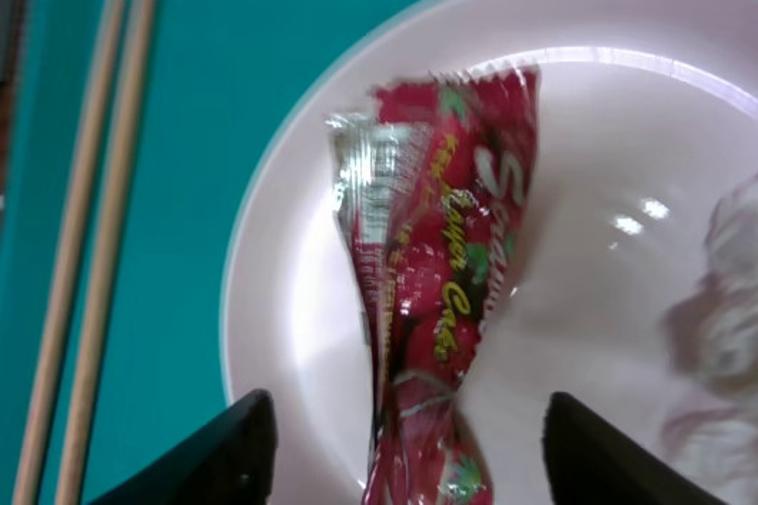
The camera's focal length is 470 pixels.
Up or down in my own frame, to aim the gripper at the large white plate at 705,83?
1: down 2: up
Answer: 2
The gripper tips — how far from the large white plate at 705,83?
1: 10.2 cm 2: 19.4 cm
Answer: 1
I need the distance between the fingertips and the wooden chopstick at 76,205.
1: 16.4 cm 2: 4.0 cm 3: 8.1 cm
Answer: 1
